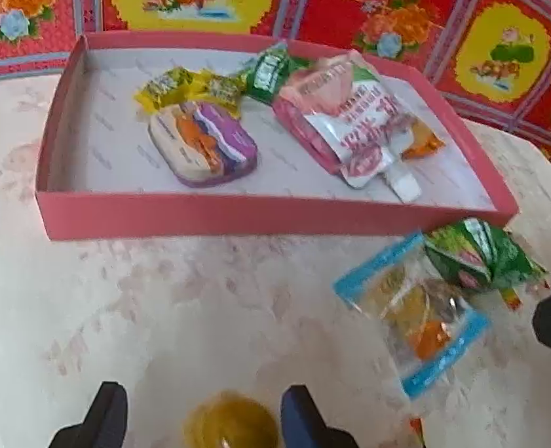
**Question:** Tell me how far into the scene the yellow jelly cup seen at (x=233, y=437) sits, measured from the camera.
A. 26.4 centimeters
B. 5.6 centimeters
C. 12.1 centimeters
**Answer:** C.

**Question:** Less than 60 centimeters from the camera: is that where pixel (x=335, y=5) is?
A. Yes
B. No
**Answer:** A.

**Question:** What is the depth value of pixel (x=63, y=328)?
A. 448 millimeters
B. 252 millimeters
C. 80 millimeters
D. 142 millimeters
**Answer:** D.

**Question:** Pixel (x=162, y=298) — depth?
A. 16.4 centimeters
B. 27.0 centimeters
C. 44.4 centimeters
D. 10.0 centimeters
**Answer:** A.

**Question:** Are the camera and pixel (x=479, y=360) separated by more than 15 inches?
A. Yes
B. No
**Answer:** B.

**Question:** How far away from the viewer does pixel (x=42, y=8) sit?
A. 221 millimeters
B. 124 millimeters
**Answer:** A.

